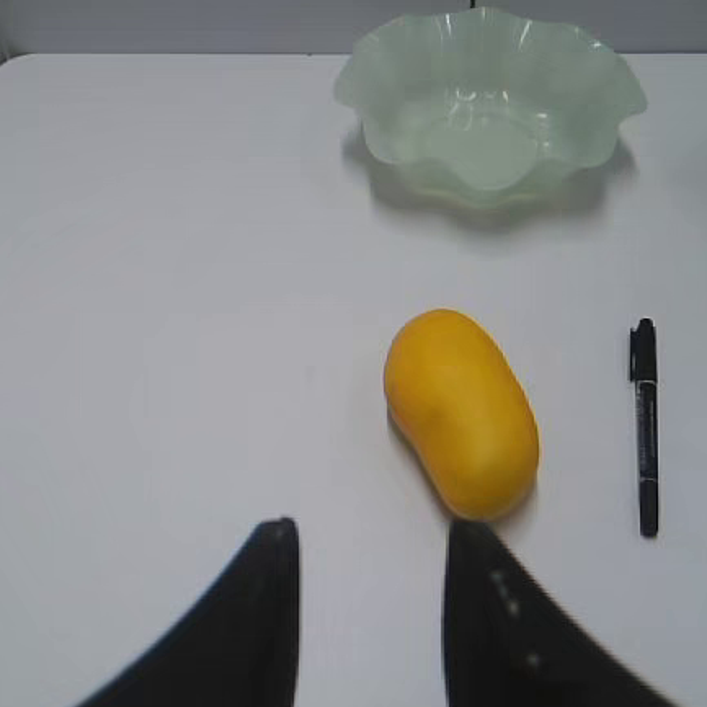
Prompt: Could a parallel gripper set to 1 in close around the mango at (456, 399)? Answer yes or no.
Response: No.

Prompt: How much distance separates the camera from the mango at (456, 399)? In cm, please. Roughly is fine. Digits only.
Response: 38

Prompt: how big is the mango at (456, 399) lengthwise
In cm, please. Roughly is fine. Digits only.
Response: 11

